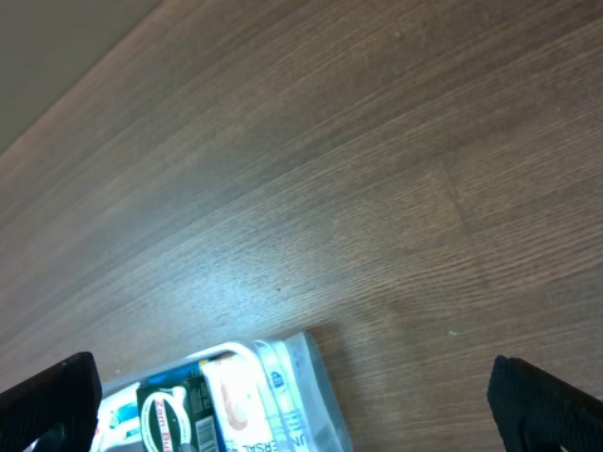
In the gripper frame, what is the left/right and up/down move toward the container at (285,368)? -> left: 0.6 inches, down: 5.6 inches
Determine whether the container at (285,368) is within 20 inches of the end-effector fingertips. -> yes
